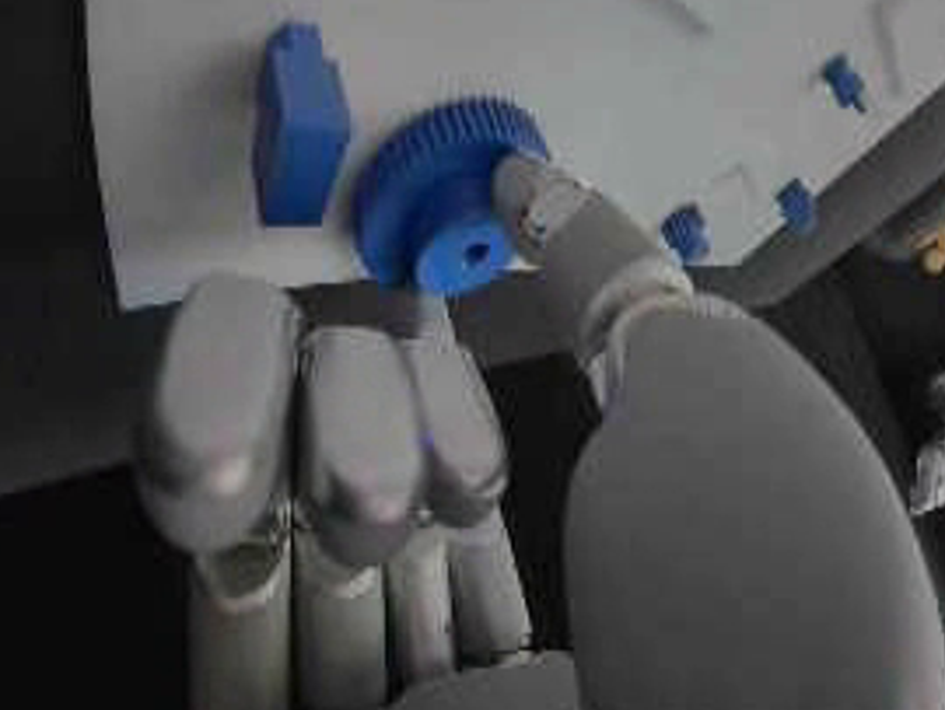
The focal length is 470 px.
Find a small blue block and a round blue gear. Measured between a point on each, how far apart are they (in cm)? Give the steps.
Small blue block: at (302, 124), depth ≈ 6.4 cm
Round blue gear: at (425, 215), depth ≈ 12.4 cm
Difference in the image plane ≈ 0.8 cm
Depth difference = 12.4 - 6.4 = 6.0 cm
Straight-line distance = √(difference in the image plane² + depth difference²) = √(0.8² + 6.0²) = 6.1 cm
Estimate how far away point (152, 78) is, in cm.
6.4
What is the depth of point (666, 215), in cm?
22.2
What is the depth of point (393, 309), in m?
0.181
